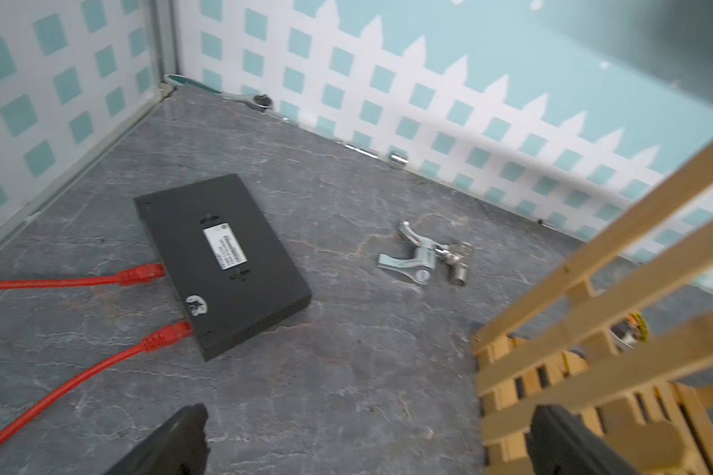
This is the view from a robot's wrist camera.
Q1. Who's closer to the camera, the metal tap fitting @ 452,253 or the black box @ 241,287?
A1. the black box

